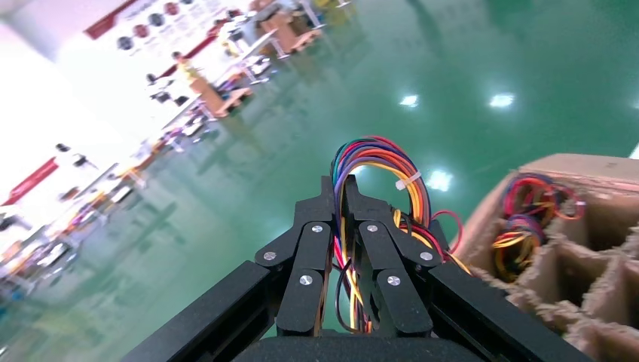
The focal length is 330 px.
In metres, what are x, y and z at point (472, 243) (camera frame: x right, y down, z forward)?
(0.237, 0.091, 0.509)

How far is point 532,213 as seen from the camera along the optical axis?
1.595 feet

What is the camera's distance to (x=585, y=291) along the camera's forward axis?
1.512ft

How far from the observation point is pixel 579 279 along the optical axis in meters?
0.465

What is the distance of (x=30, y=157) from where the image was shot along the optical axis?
4752 millimetres

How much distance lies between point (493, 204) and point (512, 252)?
0.261ft

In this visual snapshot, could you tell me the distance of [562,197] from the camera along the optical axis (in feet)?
1.599

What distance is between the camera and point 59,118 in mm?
4953

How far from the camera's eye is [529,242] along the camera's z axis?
0.471m

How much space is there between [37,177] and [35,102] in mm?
1111

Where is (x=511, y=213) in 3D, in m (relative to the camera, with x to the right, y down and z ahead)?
(0.300, 0.044, 0.511)

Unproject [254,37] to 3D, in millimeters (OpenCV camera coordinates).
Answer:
(-1172, -2639, 5842)

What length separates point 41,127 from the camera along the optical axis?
190.05 inches

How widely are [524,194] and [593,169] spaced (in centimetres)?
10.3

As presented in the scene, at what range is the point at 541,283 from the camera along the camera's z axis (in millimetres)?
448

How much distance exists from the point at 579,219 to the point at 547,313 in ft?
0.522

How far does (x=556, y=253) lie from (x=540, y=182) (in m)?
0.107

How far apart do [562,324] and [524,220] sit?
5.46 inches
